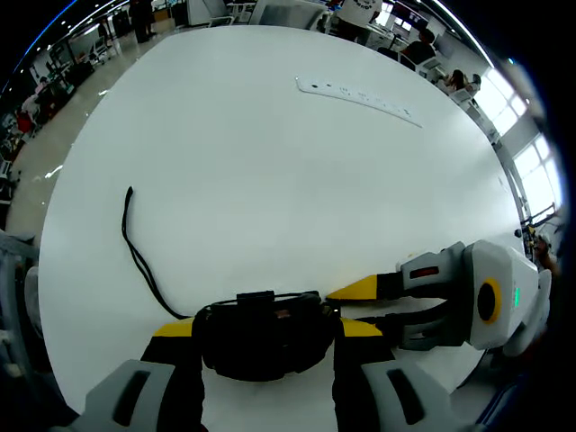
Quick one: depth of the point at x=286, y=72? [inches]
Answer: 10.8 in
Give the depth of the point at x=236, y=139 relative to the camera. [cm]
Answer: 21.4 cm
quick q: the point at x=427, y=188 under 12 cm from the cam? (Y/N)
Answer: N
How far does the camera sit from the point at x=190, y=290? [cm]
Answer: 16.3 cm
